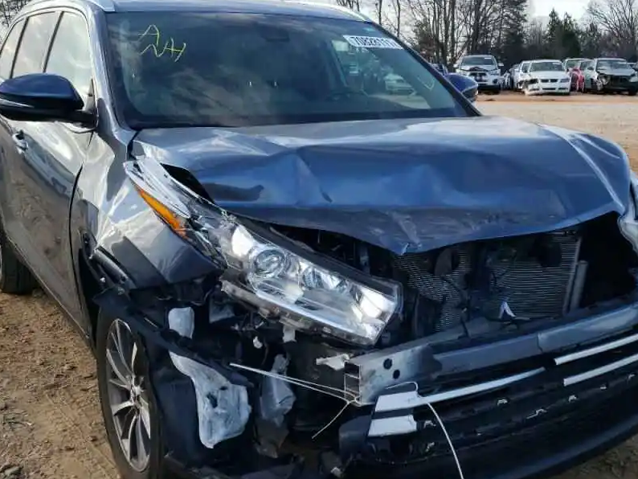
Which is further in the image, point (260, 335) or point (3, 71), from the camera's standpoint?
point (3, 71)

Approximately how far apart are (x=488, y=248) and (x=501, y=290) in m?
0.15

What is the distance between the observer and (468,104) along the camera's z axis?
414cm

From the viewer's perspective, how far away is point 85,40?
3.84m

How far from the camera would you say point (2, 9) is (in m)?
71.2

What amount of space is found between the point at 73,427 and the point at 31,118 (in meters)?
1.37

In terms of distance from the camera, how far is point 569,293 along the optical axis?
2.82m

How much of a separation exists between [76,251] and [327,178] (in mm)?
1235

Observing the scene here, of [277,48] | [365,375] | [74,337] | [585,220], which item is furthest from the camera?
[74,337]

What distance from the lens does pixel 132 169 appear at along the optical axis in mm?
2935

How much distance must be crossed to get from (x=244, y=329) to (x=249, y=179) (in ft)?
1.51

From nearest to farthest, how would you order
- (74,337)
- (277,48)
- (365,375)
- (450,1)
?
(365,375)
(277,48)
(74,337)
(450,1)

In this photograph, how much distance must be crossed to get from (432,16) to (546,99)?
4131cm

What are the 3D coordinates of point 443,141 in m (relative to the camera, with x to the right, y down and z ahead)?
(0.45, -0.35, 2.89)

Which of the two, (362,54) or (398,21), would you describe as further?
(398,21)

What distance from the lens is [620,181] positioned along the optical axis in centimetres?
292

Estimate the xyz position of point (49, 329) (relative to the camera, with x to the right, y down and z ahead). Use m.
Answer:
(-1.59, 0.53, 4.98)

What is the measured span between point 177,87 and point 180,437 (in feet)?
5.23

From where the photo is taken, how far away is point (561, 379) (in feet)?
8.11

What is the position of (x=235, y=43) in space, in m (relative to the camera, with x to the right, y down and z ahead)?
(-0.38, -0.91, 3.85)

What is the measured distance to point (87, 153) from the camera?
3353 mm

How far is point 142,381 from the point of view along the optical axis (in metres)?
2.83

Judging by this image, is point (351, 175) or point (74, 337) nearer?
point (351, 175)
